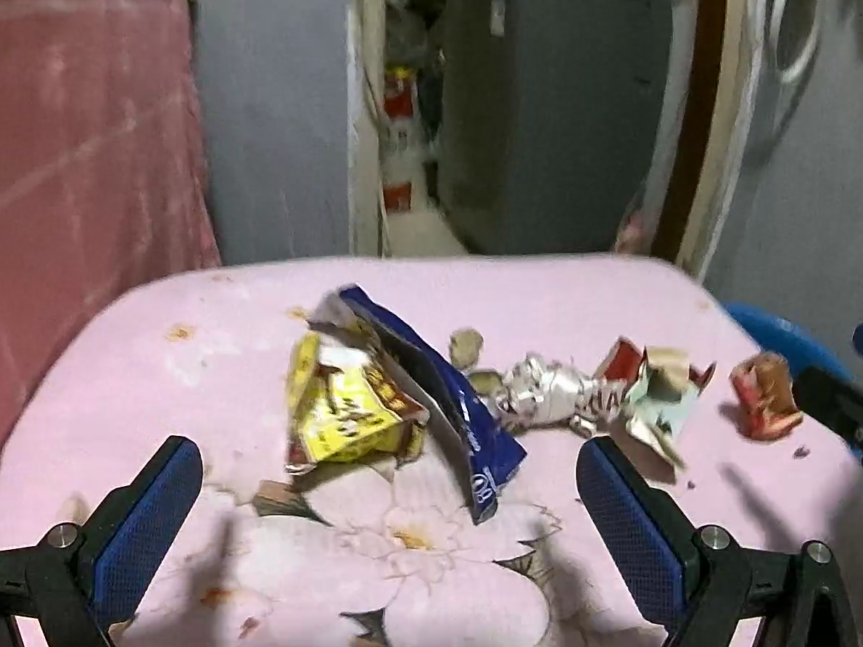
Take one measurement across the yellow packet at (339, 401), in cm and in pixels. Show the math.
True size ≈ 5.0 cm
Opposite edges: (286, 402), (410, 400)
Size in pixels = √((410 − 286)² + (402 − 400)²) = 124 px
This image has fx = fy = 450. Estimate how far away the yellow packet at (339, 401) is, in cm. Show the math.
Depth = focal length × true size / size in pixels = 450 × 5.0 / 124 = 18.1 cm
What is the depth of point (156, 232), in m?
0.386
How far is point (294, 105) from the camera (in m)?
0.560
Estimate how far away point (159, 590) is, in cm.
11.6
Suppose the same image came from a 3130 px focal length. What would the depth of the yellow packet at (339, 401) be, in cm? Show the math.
Depth = focal length × true size / size in pixels = 3130 × 5.0 / 124 = 126.2 cm
